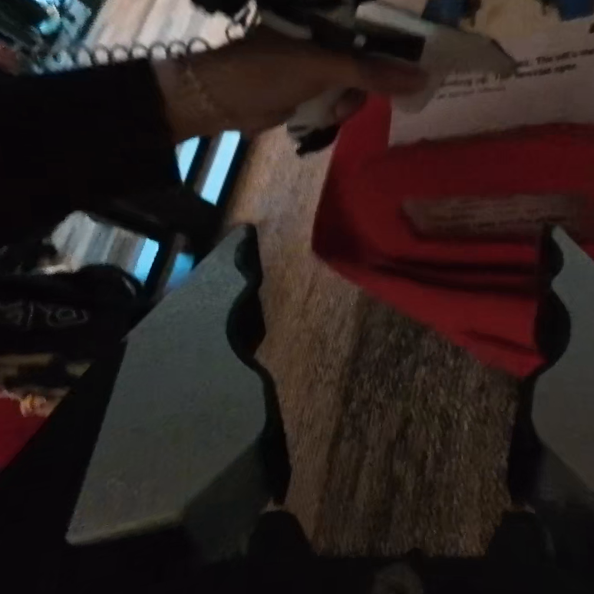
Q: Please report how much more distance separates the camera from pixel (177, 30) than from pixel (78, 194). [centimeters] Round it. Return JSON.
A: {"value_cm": 157}
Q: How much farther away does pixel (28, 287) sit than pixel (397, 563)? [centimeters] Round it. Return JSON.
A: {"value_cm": 72}
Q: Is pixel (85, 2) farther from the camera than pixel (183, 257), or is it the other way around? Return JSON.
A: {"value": "pixel (85, 2)"}
